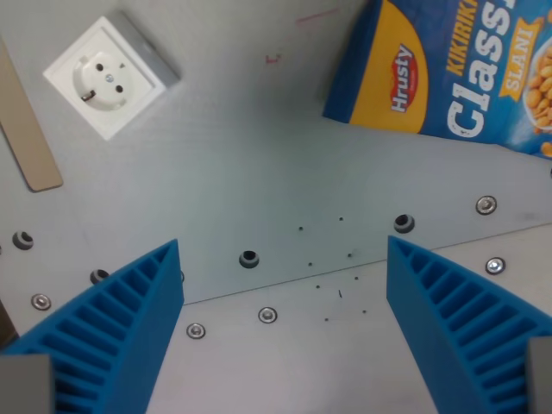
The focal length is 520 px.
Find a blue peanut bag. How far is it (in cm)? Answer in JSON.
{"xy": [454, 69], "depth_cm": 36.9}
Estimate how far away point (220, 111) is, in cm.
41.1
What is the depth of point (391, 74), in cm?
36.9
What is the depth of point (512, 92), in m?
0.377
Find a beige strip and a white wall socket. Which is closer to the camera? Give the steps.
Beige strip: at (18, 120), depth ~ 41.5 cm
White wall socket: at (109, 75), depth ~ 36.8 cm
Comparison: 36.8 < 41.5
Closer to the camera: white wall socket
